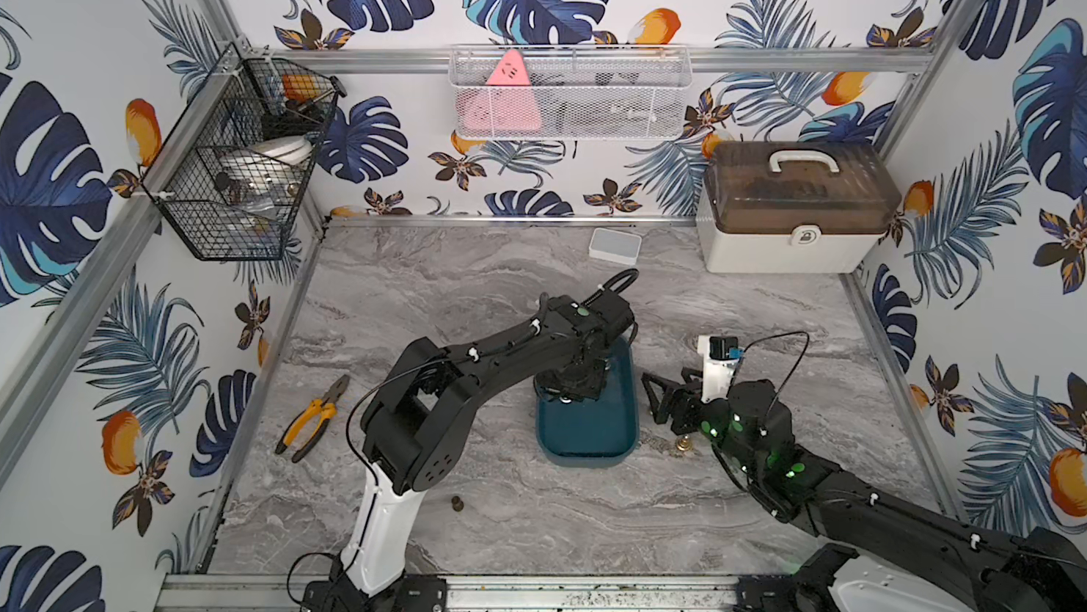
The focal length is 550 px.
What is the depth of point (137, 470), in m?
0.731
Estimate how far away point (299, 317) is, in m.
1.092
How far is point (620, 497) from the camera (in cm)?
86.2
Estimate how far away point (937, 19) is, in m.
0.912
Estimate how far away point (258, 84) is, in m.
0.965
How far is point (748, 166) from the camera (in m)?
1.021
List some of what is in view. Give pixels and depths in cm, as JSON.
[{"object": "black wire basket", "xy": [232, 175], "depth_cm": 82.9}, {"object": "small white square box", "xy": [617, 246], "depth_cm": 117.4}, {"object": "white box with brown lid", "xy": [766, 207], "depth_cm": 104.6}, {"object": "aluminium base rail", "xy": [518, 608], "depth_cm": 77.3}, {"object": "pink triangle item", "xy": [501, 106], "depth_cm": 89.9}]
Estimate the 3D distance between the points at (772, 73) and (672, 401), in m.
0.639
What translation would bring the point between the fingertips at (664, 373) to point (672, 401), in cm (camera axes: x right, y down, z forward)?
-0.7, 2.3, -9.3
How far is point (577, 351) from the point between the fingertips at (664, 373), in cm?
22.9
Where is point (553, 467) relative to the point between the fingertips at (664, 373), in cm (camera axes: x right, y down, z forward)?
-17.1, 16.1, 4.3
